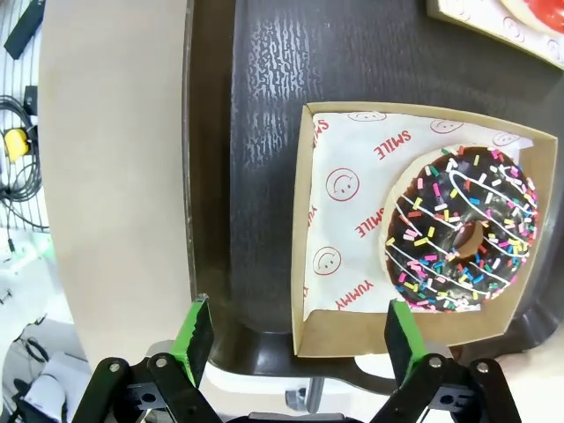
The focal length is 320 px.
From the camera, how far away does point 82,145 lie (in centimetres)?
36.4

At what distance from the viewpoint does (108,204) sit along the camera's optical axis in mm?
394

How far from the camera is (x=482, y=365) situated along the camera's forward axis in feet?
0.25

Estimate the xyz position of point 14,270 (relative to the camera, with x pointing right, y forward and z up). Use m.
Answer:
(-0.550, 0.485, -0.106)

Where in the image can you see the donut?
(463,231)

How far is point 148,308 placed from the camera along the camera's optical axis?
45.2 centimetres

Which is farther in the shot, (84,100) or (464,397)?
(84,100)

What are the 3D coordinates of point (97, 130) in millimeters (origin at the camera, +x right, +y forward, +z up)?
(-242, 358, 115)

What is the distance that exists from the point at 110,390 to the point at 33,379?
2.88 metres

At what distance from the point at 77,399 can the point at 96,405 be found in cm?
201.7

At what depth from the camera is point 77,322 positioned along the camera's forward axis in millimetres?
466

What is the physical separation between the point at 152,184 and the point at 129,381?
334 mm

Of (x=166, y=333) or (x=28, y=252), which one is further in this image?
(x=28, y=252)

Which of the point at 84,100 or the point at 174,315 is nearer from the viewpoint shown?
the point at 84,100

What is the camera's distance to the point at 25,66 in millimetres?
435

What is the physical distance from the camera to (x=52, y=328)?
1579 millimetres

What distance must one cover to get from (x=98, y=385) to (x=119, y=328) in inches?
18.32

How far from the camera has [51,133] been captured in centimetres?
35.5
